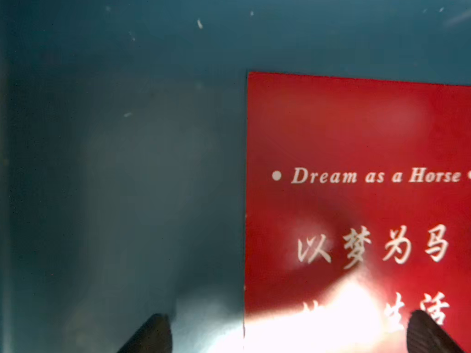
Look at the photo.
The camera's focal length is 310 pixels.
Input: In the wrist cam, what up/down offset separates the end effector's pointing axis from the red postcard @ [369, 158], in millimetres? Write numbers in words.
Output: Up: thirty-five millimetres.
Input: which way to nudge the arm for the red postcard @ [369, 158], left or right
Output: Right.
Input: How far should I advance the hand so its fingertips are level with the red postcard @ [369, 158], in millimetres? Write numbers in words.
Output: Thirty-five millimetres.
